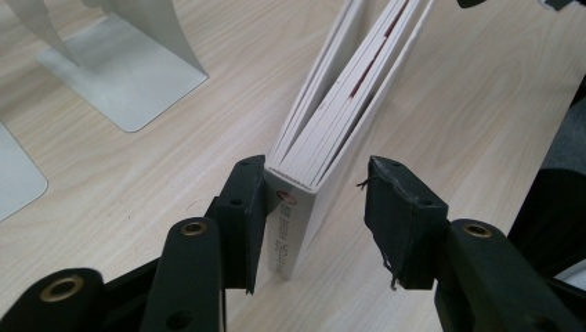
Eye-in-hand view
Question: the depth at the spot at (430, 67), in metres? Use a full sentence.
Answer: From where the picture was taken, the spot at (430, 67) is about 0.296 metres away.

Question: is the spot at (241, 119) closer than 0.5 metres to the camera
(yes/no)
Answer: Yes

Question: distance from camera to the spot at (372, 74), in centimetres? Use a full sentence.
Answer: The spot at (372, 74) appears at a camera distance of 9.1 centimetres.

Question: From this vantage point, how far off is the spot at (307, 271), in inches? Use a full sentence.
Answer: The camera is separated from the spot at (307, 271) by 7.5 inches.

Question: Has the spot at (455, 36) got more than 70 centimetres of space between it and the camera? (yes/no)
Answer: No

